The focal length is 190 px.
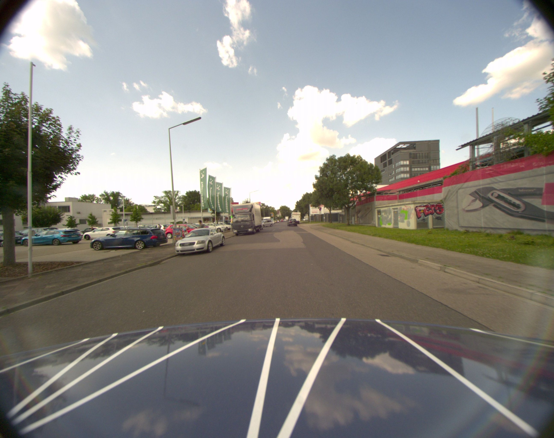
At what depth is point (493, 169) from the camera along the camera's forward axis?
11131mm

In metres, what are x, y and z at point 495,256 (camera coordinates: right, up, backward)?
(7.83, -1.26, -6.99)

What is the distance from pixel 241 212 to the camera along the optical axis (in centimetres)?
2175

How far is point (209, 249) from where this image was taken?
34.4 feet

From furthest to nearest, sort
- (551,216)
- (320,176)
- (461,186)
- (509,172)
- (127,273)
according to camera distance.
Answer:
(320,176)
(461,186)
(509,172)
(551,216)
(127,273)

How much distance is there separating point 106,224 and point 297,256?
231ft

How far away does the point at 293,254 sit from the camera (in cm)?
956

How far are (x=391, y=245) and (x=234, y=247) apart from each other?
9593mm

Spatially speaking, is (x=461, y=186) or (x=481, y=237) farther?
(x=461, y=186)

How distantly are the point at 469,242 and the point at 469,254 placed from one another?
3.39 metres

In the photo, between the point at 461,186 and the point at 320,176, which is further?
the point at 320,176

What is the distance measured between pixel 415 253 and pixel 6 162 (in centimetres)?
1708

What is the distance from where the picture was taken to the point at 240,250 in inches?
437

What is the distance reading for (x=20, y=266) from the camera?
923cm

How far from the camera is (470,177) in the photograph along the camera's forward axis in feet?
41.2

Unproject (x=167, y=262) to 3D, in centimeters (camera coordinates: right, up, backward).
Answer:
(-540, -202, -947)

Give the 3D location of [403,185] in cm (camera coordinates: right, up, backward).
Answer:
(2816, 794, -4353)

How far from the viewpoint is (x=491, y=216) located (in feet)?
37.6

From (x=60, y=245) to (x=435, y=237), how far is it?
30.5 metres

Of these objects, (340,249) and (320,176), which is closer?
(340,249)

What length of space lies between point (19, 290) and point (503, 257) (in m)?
15.2

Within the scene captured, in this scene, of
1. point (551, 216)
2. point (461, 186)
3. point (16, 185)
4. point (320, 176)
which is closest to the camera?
point (16, 185)

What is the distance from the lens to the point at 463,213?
13131 mm
